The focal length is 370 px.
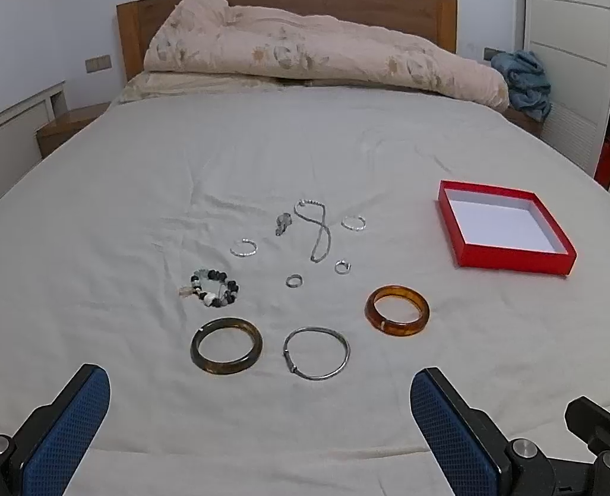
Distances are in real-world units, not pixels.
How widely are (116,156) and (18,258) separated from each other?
445 millimetres

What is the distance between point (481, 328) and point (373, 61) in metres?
1.32

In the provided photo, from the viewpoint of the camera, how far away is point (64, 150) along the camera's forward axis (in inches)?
36.73

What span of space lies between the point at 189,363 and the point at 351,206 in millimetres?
375

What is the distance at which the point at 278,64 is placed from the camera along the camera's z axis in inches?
54.82

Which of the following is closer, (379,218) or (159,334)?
(159,334)

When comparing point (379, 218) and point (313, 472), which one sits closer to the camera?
point (313, 472)

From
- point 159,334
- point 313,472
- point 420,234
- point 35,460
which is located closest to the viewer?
point 35,460

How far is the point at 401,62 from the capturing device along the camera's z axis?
137.1 centimetres

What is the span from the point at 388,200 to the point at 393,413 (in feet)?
1.32

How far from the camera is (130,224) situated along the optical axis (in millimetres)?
558

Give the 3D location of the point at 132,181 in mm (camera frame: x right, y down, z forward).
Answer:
(-359, -144, 701)

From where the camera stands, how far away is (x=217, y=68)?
4.634 feet

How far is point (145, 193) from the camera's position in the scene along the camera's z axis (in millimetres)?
650

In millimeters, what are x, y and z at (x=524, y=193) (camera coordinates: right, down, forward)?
(421, -105, 602)

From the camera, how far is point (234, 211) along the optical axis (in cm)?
58.8

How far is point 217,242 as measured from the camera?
20.32 inches

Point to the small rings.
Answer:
(293,280)

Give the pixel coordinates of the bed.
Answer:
[252,453]
